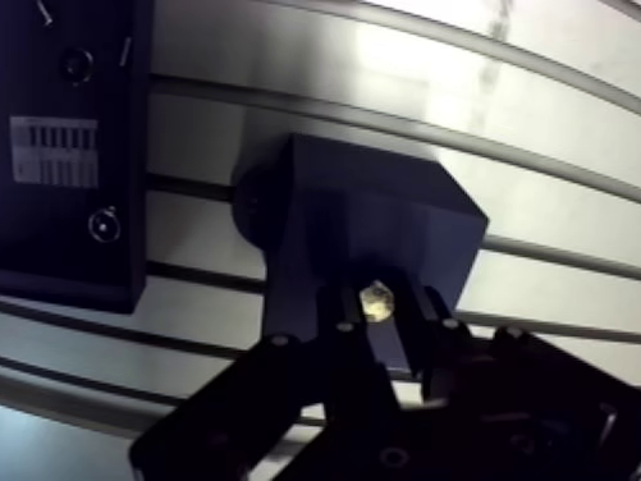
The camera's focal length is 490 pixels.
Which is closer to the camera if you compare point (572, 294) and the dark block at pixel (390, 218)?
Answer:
dark block at pixel (390, 218)
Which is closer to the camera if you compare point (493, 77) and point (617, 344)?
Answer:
point (493, 77)
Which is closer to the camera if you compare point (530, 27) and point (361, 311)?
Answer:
point (361, 311)
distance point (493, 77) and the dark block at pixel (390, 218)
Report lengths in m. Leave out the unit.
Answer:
0.103
